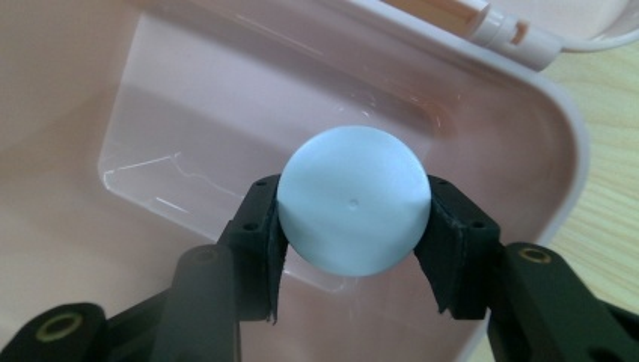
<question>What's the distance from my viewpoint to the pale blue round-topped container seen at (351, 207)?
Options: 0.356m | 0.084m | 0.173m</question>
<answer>0.084m</answer>
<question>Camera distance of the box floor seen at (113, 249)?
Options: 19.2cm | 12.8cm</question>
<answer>19.2cm</answer>
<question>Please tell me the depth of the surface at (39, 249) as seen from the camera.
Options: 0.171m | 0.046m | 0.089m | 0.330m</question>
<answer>0.171m</answer>
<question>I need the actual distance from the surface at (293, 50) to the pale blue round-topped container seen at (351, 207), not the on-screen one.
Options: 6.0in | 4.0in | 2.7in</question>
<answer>6.0in</answer>
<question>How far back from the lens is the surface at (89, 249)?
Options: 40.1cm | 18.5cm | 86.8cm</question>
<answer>18.5cm</answer>
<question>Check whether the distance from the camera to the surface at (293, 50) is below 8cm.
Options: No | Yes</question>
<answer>No</answer>
